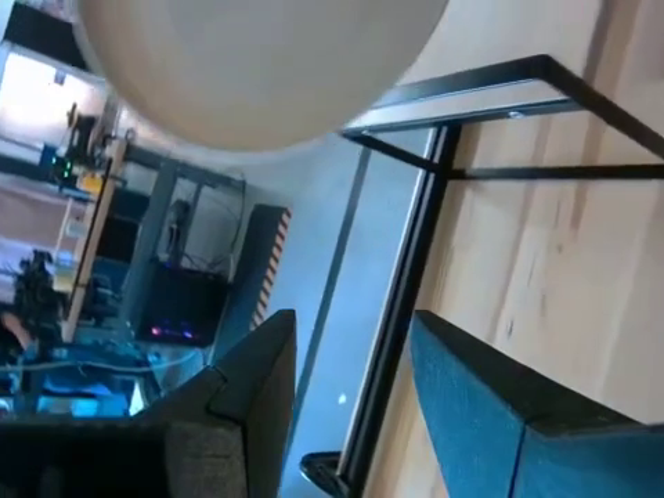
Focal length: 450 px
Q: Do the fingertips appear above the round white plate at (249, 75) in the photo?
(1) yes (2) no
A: (2)
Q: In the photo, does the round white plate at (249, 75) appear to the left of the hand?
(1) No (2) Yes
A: (2)
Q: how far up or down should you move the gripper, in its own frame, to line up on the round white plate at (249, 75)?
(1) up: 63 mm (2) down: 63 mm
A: (1)
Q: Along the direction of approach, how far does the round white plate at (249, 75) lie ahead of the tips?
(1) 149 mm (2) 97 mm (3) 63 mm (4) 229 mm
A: (1)
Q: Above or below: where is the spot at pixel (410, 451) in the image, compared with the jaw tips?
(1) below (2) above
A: (1)
